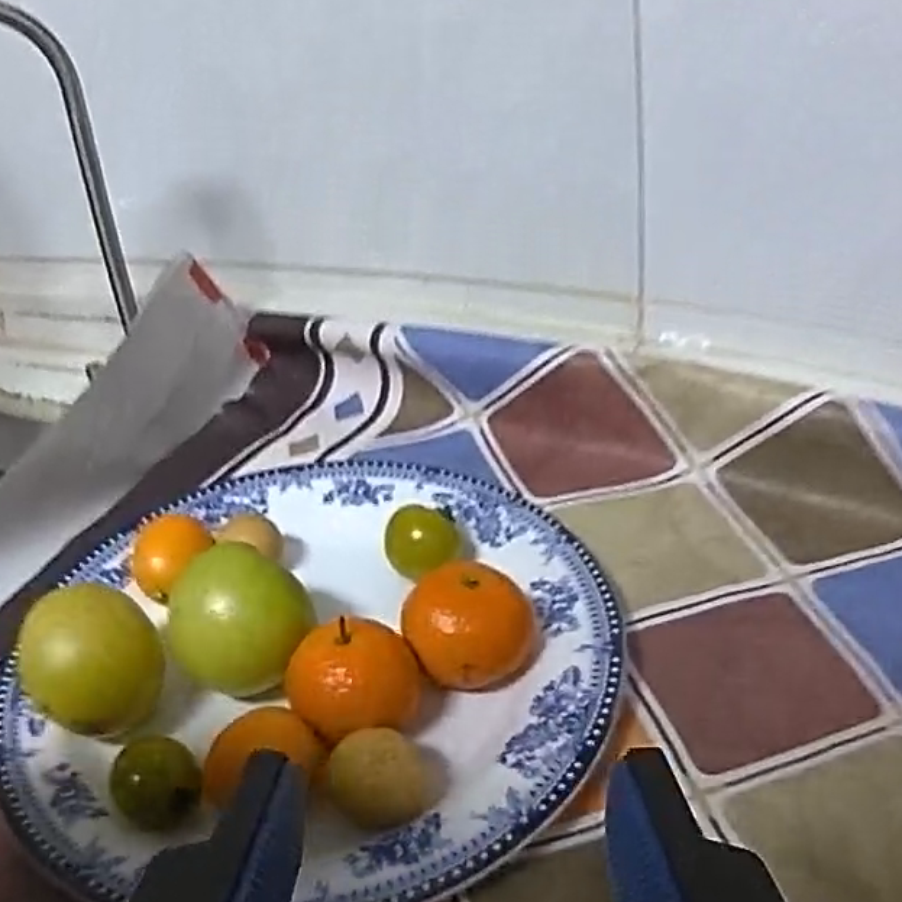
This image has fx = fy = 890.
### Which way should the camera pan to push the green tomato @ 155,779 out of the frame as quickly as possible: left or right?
Right.

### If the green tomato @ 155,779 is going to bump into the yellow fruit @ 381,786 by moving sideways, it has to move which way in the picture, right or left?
Right.

